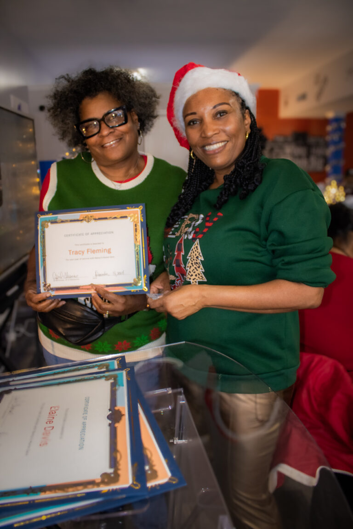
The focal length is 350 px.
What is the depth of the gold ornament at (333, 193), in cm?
457.8
